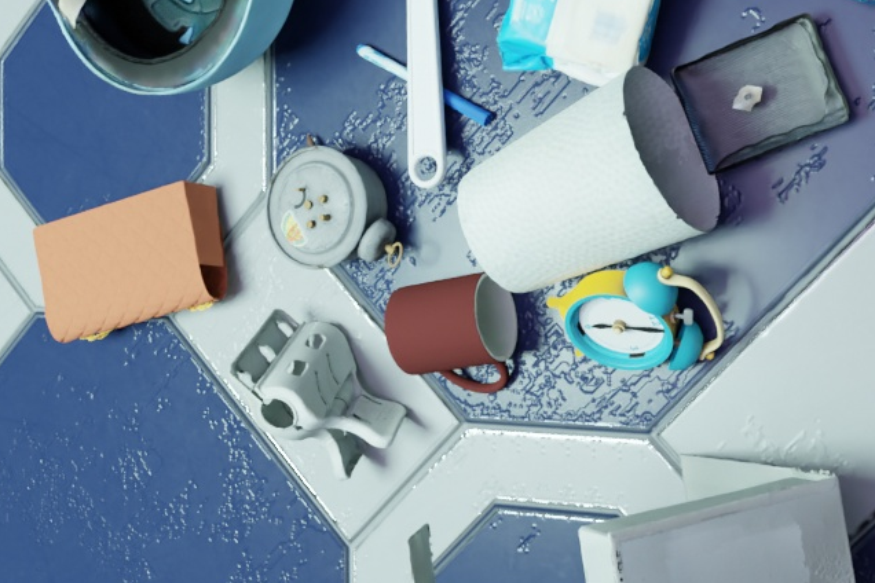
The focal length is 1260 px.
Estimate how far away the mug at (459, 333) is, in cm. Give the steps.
Edge pixels: (383, 331), (517, 331)
True size across the line of sight ~ 10.9 cm
Apparent size = 517 - 383 = 134 px
Distance from the camera = focal length * true size / apparent size = 1260 * 10.9 / 134 = 102.5 cm
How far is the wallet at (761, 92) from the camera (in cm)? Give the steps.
Edge pixels: (689, 124), (832, 66)
True size across the line of sight ~ 11.5 cm
Apparent size = sqrt((832 - 689)**2 + (124 - 66)**2) = 154 px
Distance from the camera = focal length * true size / apparent size = 1260 * 11.5 / 154 = 94.1 cm
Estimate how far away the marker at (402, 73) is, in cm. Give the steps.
Edge pixels: (357, 47), (491, 121)
True size across the line of sight ~ 13.0 cm
Apparent size = sqrt((491 - 357)**2 + (121 - 47)**2) = 153 px
Distance from the camera = focal length * true size / apparent size = 1260 * 13.0 / 153 = 107.1 cm
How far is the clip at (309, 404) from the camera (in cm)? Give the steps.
Edge pixels: (272, 312), (383, 448)
True size across the line of sight ~ 14.5 cm
Apparent size = sqrt((383 - 272)**2 + (448 - 312)**2) = 176 px
Distance from the camera = focal length * true size / apparent size = 1260 * 14.5 / 176 = 103.8 cm
